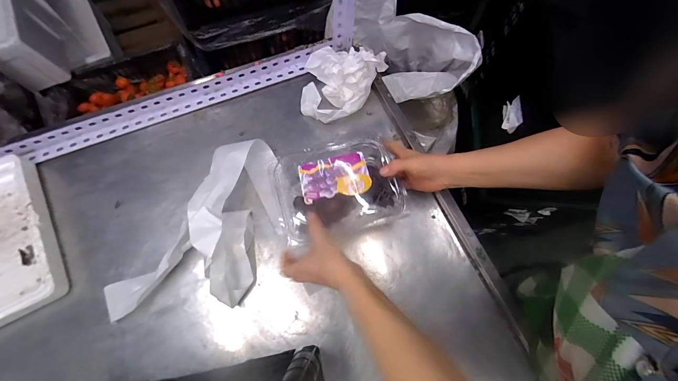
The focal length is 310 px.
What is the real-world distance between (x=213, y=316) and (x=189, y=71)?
91.2cm

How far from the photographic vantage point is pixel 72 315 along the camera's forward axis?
49.9 centimetres

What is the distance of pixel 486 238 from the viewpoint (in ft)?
3.92

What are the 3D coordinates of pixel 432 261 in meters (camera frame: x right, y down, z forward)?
(0.164, 0.124, 0.538)

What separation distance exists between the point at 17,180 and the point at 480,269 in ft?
2.65

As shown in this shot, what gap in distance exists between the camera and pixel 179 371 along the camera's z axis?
1.558 ft

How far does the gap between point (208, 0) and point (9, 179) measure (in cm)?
54.5

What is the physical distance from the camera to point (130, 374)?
467 mm

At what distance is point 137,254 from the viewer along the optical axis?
0.53 metres

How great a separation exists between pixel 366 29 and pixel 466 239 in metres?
0.67

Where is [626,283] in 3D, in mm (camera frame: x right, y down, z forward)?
(205, 66, 218)

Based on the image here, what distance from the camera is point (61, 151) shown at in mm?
581

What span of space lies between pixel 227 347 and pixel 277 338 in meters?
0.08

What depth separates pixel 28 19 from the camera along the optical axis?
96.2 cm

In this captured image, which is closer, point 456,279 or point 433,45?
point 456,279

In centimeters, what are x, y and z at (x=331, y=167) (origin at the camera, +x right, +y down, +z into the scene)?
(-1.1, -3.6, 47.6)

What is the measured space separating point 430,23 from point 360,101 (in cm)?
30.8

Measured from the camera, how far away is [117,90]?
3.672ft

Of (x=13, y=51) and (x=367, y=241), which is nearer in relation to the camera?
(x=367, y=241)

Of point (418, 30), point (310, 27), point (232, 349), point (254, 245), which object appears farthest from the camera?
point (310, 27)

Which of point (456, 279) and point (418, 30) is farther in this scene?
point (418, 30)

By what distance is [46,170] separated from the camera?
0.58 m

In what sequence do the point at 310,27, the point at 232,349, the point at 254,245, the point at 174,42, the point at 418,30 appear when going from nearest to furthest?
the point at 232,349 → the point at 254,245 → the point at 418,30 → the point at 310,27 → the point at 174,42
